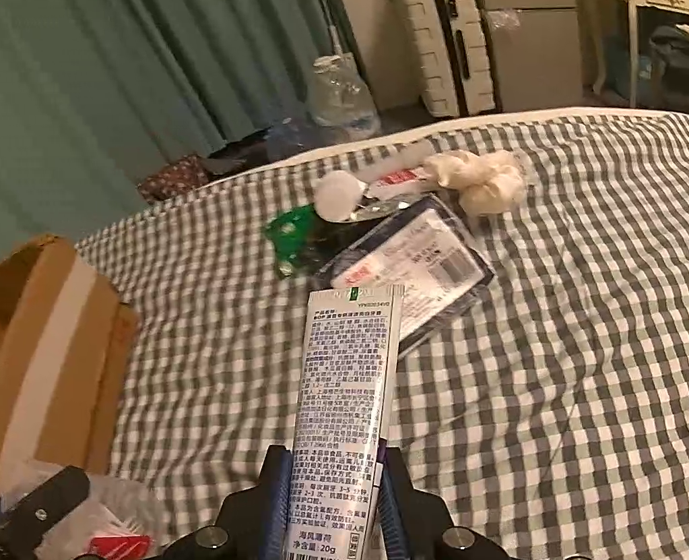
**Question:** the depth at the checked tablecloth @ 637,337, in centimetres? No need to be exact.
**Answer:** About 24 cm from the camera.

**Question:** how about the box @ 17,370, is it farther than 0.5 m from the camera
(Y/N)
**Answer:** N

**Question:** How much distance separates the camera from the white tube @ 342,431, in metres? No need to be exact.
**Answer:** The depth is 0.11 m.

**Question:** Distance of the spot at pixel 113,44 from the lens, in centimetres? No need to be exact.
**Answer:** That's 138 cm.

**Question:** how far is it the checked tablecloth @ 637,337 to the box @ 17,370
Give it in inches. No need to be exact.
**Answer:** Close to 18 in.

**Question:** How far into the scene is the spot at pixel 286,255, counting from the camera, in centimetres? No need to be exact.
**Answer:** It's 39 cm away.

